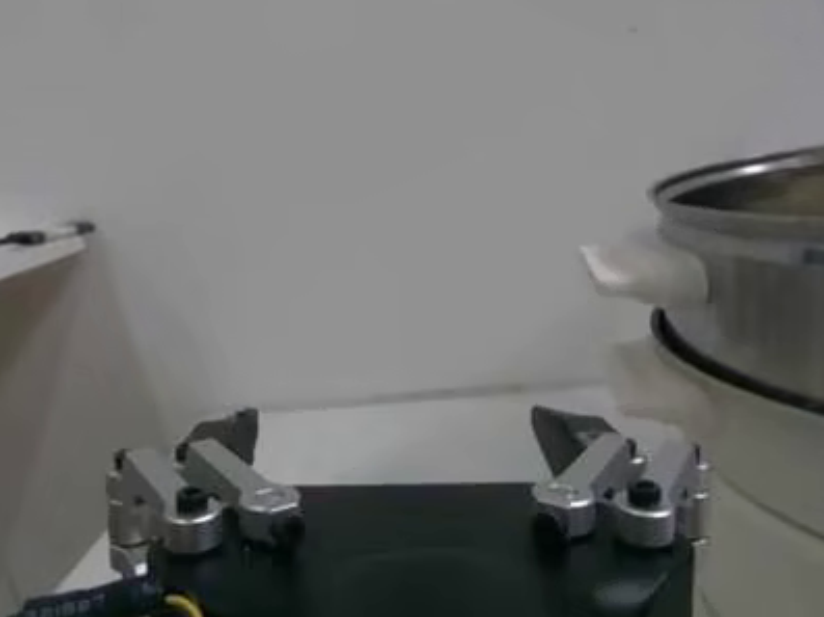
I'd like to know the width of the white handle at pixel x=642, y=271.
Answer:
4.8 cm
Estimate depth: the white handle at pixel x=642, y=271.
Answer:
30.8 cm
